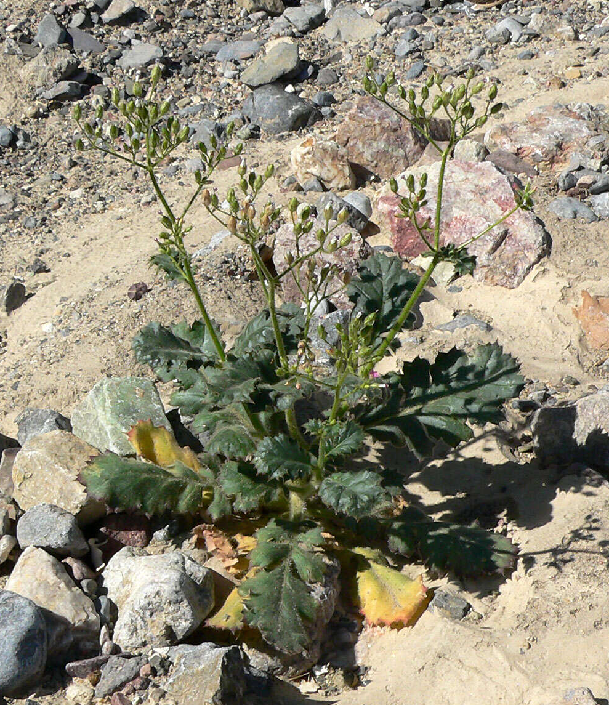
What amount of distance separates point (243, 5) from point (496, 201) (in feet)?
16.0

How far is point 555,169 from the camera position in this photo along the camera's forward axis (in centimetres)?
677

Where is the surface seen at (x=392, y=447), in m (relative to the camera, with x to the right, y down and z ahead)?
(0.51, 0.55, 4.82)

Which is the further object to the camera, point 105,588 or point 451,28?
point 451,28

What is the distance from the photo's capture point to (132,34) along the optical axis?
9.13 metres

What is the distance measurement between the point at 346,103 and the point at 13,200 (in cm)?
335

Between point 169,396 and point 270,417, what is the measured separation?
53.8 inches

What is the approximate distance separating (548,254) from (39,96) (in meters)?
5.58

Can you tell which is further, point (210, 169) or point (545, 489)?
point (545, 489)

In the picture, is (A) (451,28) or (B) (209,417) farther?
(A) (451,28)

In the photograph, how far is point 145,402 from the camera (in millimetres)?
4672

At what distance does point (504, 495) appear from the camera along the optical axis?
4.32m

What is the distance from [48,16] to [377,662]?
8.06 metres

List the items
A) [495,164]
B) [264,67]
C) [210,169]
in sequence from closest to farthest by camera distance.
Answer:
1. [210,169]
2. [495,164]
3. [264,67]

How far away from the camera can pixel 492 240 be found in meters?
6.03

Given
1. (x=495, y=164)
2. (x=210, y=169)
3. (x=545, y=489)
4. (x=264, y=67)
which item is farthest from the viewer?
(x=264, y=67)

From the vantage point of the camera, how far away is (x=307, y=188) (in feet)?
22.7

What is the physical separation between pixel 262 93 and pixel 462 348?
4.05 meters

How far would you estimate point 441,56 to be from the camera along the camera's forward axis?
8507 millimetres

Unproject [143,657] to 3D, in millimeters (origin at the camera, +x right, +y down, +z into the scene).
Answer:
(-684, 1292, 3500)

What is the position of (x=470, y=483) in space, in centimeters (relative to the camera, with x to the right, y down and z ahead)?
(90, 71, 446)

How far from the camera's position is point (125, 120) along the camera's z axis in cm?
839

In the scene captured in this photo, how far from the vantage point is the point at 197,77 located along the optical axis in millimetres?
8774
